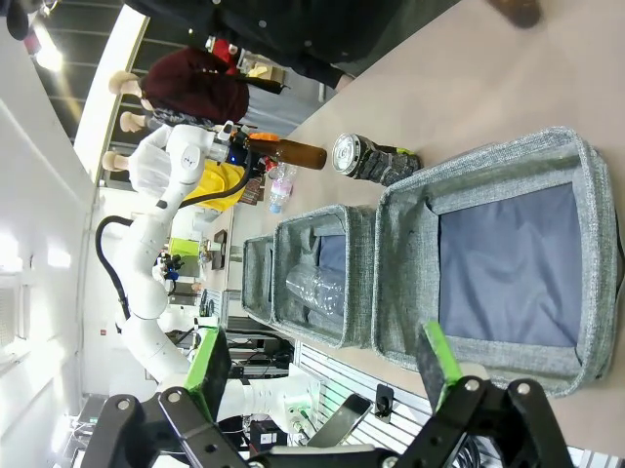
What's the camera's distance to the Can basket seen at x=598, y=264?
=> The camera is 20 centimeters from the Can basket seen at x=598, y=264.
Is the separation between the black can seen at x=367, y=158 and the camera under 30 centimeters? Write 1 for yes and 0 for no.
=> 0
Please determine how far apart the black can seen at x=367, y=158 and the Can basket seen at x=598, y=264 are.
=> Roughly 32 centimeters in a straight line.
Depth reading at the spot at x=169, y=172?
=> Somewhere near 231 centimeters.
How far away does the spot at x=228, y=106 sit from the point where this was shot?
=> Depth: 195 centimeters.
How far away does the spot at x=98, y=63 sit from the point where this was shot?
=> 473 centimeters, roughly.
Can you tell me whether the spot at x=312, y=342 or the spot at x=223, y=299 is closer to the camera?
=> The spot at x=312, y=342 is closer.
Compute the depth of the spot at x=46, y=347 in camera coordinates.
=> Looks like 305 centimeters.
